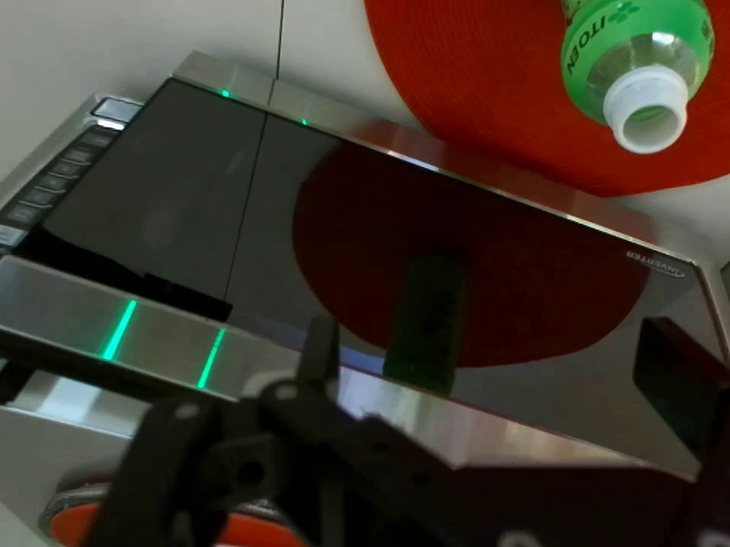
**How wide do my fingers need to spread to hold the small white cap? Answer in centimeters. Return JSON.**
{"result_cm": 3.3}

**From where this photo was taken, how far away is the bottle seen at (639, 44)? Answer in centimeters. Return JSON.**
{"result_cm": 23.5}

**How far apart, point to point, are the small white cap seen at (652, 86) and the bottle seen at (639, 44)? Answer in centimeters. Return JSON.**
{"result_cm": 2.3}

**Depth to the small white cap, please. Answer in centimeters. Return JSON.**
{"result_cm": 22.4}

